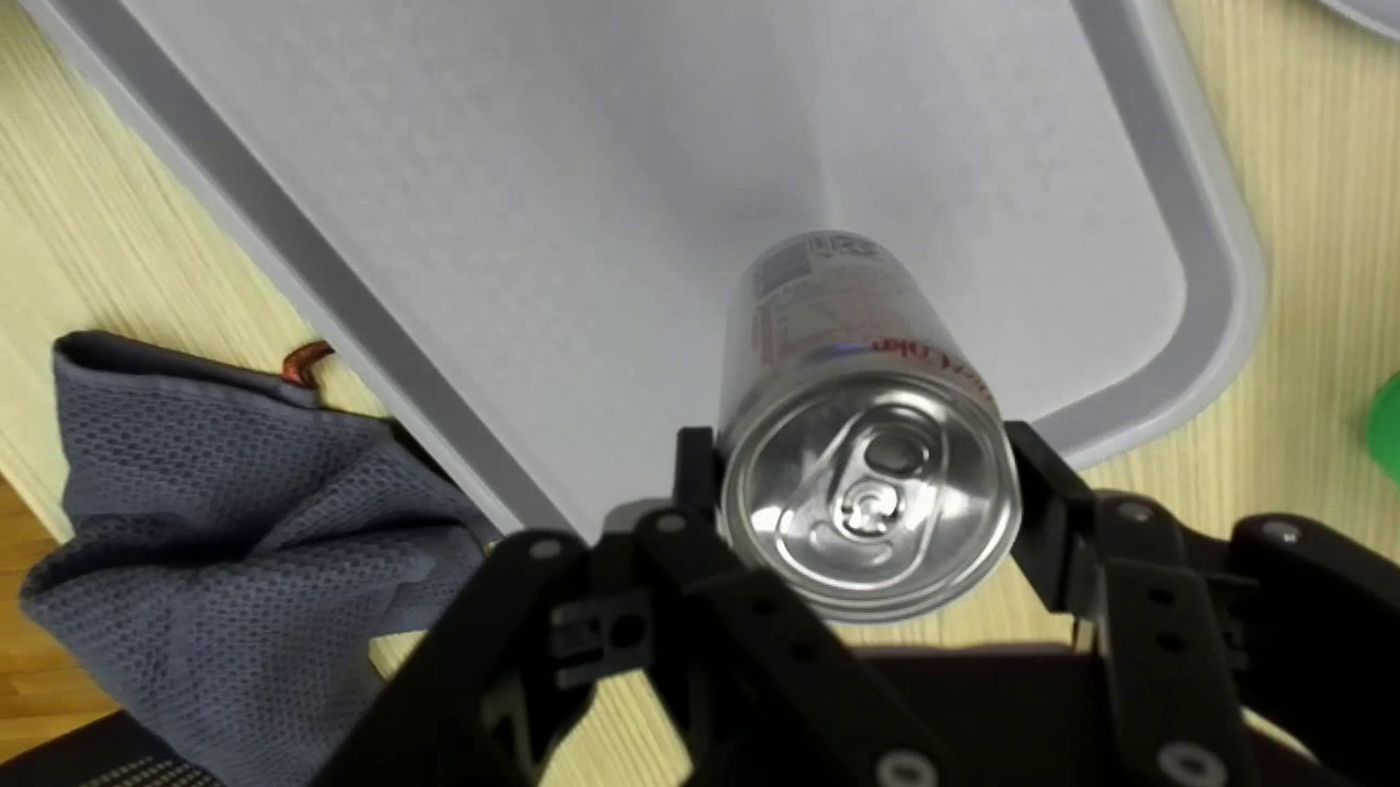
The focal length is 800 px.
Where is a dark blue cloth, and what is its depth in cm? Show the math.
Position in the image: (219, 567)
Endpoints: (57, 400), (371, 642)
Apparent span = √((371 − 57)² + (642 − 400)²) = 396 px
True span ≈ 16.7 cm
Depth = focal length × true span ÷ apparent span = 800 × 16.7 ÷ 396 = 33.7 cm
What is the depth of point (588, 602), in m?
0.110
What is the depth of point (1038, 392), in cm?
31.3
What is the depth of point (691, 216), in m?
0.291
